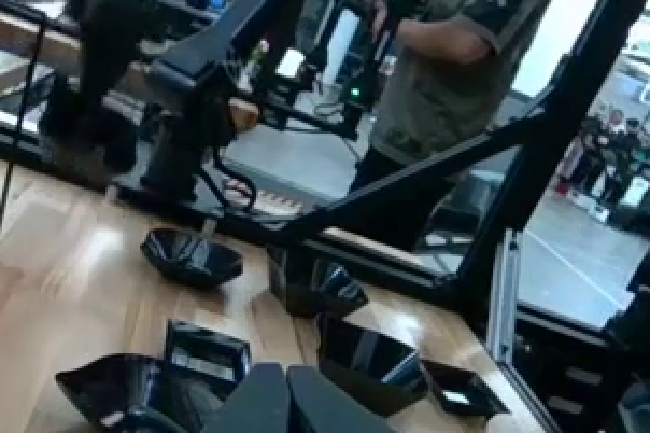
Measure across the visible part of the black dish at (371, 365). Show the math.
Physical span ≈ 9.1 cm
Edges: (319, 342), (425, 395)
Apparent span = √((425 − 319)² + (395 − 342)²) = 119 px
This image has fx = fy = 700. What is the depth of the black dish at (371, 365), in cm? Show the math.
Distance from the camera = focal length × physical span / apparent span = 700 × 9.1 / 119 = 53.5 cm
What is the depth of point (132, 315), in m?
0.531
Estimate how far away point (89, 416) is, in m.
0.372
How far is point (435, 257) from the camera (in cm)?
95.0
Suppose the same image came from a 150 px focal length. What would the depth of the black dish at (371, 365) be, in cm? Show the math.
Distance from the camera = focal length × physical span / apparent span = 150 × 9.1 / 119 = 11.5 cm
